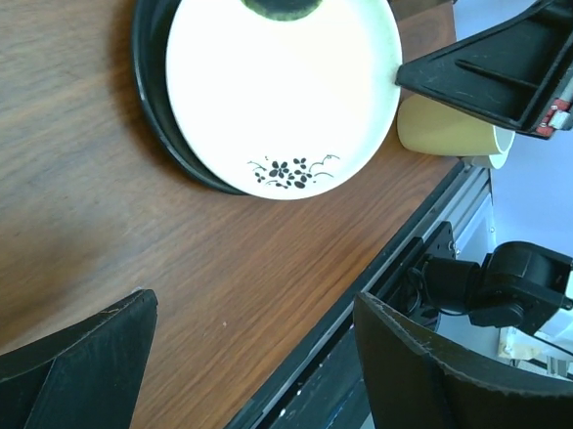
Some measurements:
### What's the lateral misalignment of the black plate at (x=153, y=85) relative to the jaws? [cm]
left: 6 cm

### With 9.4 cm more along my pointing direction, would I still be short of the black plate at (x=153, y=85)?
yes

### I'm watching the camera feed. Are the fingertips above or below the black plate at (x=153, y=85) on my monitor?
below

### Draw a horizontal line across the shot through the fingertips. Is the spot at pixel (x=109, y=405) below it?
yes

